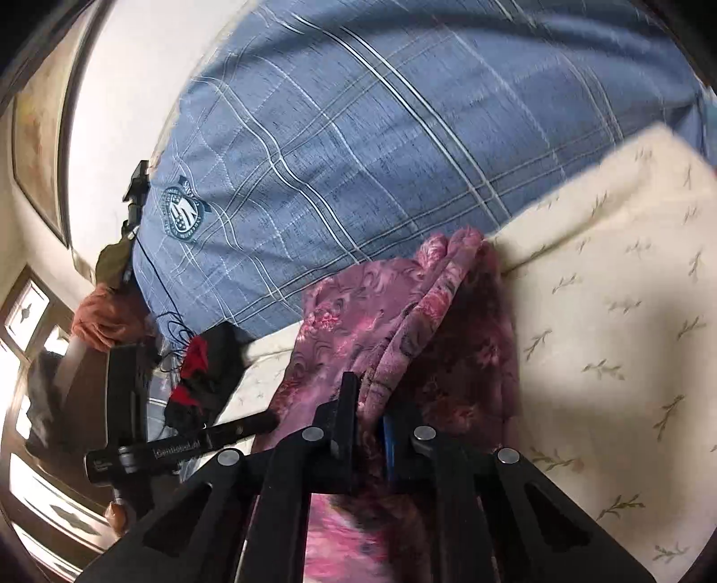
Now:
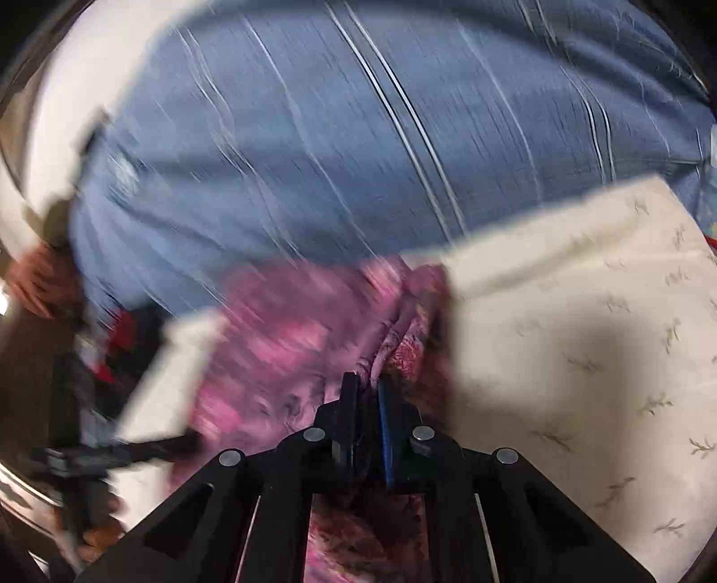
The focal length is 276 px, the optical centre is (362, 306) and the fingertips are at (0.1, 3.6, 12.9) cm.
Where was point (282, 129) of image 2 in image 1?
[325, 146]
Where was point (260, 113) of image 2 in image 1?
[302, 136]
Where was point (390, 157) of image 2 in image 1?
[426, 156]
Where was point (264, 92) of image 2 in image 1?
[301, 117]
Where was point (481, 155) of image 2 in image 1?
[502, 140]
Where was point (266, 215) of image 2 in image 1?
[329, 225]
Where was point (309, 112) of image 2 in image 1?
[346, 128]
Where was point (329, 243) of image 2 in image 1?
[389, 242]
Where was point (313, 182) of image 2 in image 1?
[365, 189]
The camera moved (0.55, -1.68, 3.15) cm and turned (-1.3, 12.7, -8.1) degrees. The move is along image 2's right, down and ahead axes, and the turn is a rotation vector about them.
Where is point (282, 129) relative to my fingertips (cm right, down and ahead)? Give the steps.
In image 1: (325, 146)
Lens distortion: too large to triangulate
Depth by eye ≈ 21.1 cm
Right of the camera ≈ -7.5 cm
Down from the camera ≈ -16.5 cm
From the fingertips = (right, down, depth) - fingertips = (-7.5, -16.5, 21.1) - (0.1, 3.6, 12.9) = (-7.6, -20.1, 8.2) cm
Is that point where the fingertips would close? no
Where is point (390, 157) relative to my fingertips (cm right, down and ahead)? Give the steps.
In image 1: (426, 156)
Lens distortion: too large to triangulate
Depth by eye ≈ 20.3 cm
Right of the camera ≈ 2.3 cm
Down from the camera ≈ -12.2 cm
From the fingertips = (right, down, depth) - fingertips = (2.3, -12.2, 20.3) - (0.1, 3.6, 12.9) = (2.2, -15.8, 7.4) cm
Is that point where the fingertips would close? no
